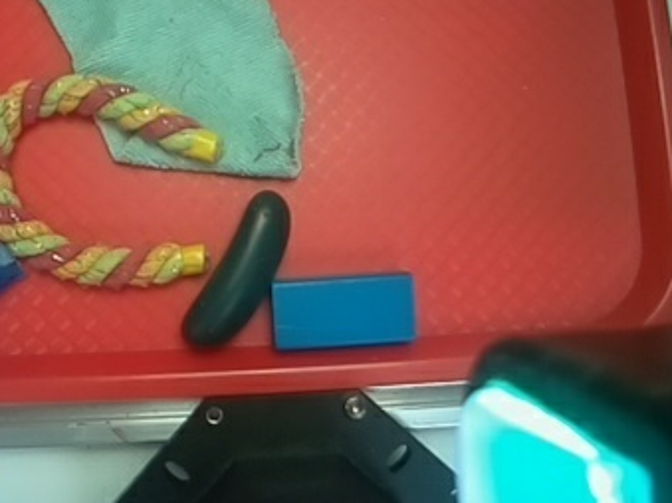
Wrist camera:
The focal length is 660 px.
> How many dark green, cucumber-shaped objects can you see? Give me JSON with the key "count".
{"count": 1}
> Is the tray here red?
Yes, the tray is red.
> distance camera the blue block near <341, 307>
Give it in inches.
11.4
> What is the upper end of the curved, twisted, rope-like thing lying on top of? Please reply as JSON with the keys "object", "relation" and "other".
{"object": "upper end of the twisted rope-like thing", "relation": "on", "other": "pale blue-green cloth"}
> please estimate depth for the pale blue-green cloth near <175, 40>
Give it in inches.
11.4
